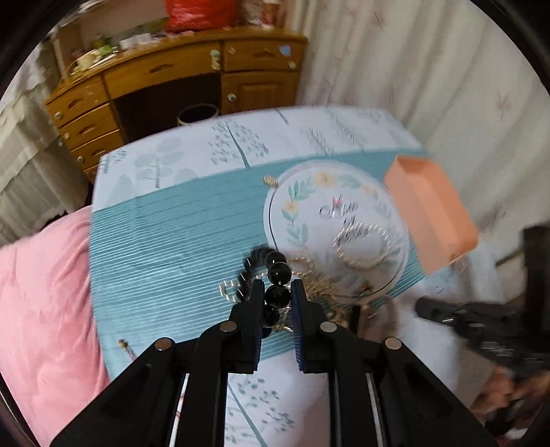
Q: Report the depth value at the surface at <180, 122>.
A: 0.948 m
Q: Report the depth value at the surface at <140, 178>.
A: 0.254 m
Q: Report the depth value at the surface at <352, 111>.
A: 0.396 m
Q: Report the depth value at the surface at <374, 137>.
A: 0.360 m
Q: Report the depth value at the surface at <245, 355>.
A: 0.069 m
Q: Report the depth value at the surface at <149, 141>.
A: 0.289 m
